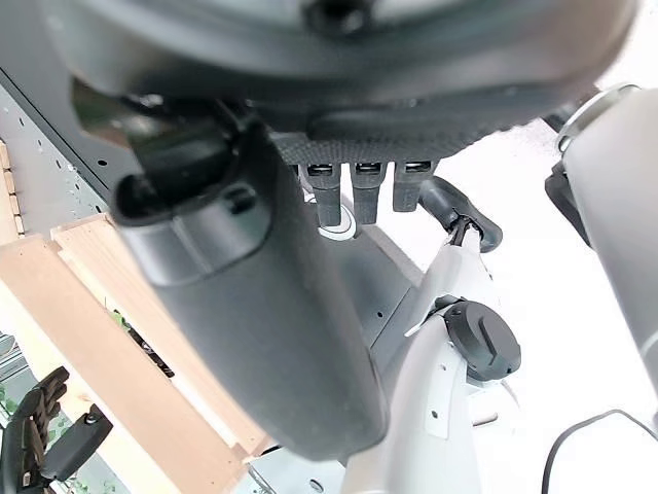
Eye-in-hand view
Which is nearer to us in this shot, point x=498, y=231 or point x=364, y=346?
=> Point x=364, y=346
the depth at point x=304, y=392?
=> 8.0 centimeters
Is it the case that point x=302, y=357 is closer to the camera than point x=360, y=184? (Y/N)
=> Y
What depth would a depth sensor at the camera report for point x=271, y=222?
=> 6.3 centimeters
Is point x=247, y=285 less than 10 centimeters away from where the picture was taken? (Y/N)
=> Y
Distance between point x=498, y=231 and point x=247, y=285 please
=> 66.1 centimeters
